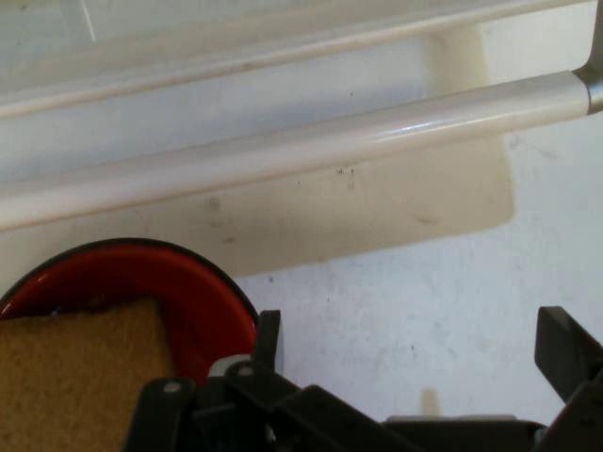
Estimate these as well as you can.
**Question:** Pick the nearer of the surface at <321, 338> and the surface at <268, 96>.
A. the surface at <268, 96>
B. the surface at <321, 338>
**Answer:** B

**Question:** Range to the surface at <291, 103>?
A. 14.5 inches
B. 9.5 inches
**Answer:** A

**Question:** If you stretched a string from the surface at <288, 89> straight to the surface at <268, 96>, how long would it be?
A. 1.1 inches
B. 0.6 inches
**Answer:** B

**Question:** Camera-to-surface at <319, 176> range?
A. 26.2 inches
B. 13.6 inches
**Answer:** B

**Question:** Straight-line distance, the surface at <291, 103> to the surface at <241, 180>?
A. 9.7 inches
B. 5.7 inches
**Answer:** B

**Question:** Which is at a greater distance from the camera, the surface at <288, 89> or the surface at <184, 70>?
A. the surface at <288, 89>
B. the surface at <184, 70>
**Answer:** A

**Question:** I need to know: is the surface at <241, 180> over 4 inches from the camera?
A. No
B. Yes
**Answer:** B

